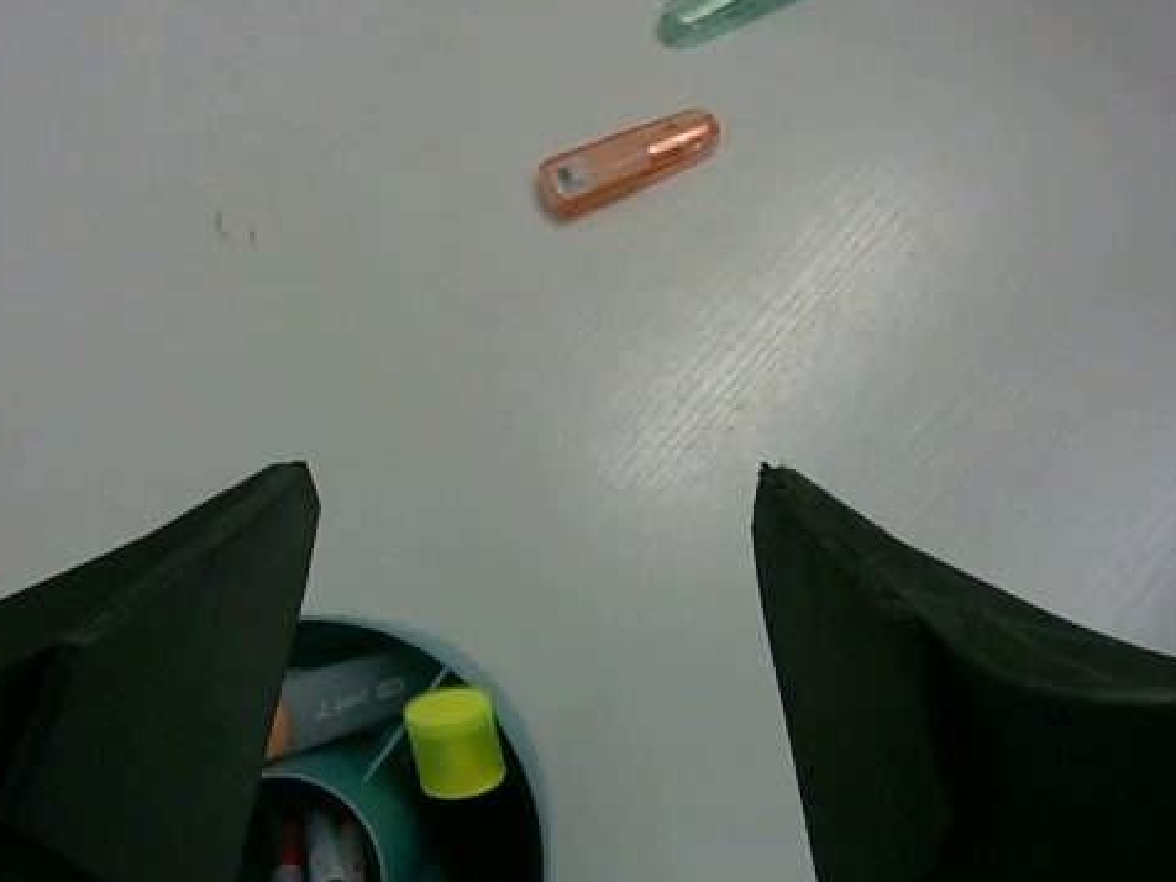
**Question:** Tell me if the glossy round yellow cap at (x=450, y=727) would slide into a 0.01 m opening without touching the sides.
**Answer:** No

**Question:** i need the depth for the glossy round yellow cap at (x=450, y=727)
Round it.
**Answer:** 28 cm

